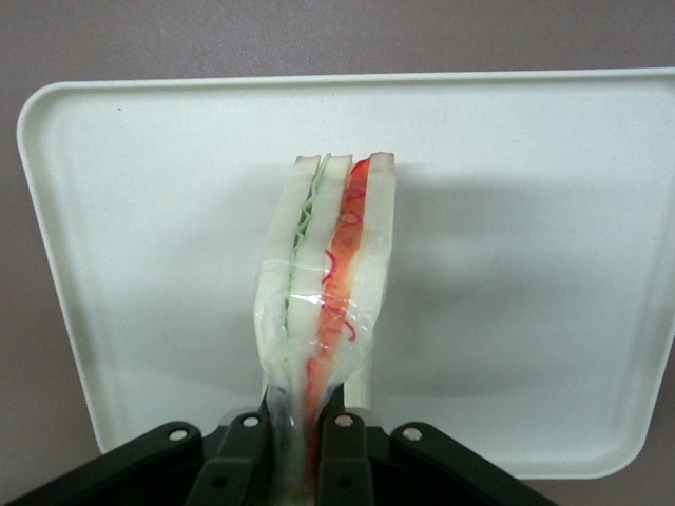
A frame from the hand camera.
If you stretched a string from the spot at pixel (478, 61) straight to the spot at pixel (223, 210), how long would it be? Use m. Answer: 0.16
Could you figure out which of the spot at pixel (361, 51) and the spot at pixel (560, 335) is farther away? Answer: spot at pixel (560, 335)
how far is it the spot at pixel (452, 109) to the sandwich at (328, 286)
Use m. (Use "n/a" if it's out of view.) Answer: 0.14
